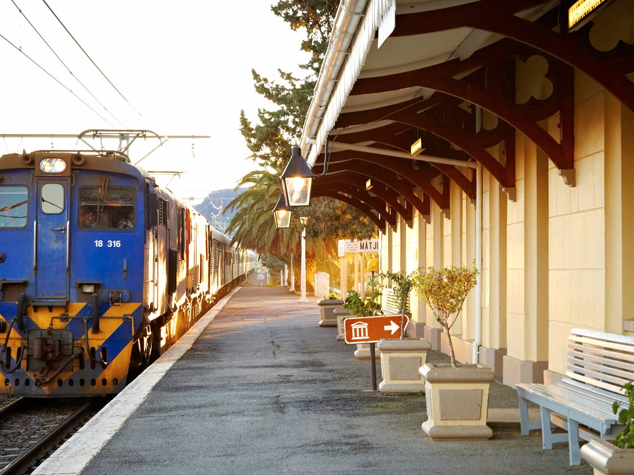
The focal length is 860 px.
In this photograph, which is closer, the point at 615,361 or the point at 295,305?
the point at 615,361

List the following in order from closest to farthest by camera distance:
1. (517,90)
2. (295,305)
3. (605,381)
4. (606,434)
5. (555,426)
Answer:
(606,434)
(605,381)
(555,426)
(517,90)
(295,305)

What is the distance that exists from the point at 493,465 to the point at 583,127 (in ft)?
12.0

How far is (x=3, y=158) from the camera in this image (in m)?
12.0

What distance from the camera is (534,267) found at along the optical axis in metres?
9.68

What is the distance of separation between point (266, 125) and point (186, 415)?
16.5 metres

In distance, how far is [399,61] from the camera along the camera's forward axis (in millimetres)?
7985

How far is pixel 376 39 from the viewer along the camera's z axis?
640cm

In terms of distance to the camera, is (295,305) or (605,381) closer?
(605,381)

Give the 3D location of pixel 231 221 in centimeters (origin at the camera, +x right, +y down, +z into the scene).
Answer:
(-447, -84, 4562)

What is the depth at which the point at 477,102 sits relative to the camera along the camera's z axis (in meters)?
7.87

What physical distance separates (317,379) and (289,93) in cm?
1418

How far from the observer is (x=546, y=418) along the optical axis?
22.6 feet

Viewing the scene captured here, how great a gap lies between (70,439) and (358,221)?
21208mm

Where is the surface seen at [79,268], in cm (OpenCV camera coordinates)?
(-314, 42, 1161)

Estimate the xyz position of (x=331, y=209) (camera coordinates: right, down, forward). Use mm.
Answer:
(493, -950, 29397)

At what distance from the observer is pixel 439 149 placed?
12200 mm

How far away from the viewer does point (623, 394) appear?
611 centimetres

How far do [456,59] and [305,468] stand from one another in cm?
437

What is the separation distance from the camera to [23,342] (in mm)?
11208

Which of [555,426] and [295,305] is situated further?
[295,305]

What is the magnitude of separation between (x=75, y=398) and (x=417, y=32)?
8.97 metres

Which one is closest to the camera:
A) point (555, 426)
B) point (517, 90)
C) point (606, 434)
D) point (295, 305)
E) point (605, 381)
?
point (606, 434)
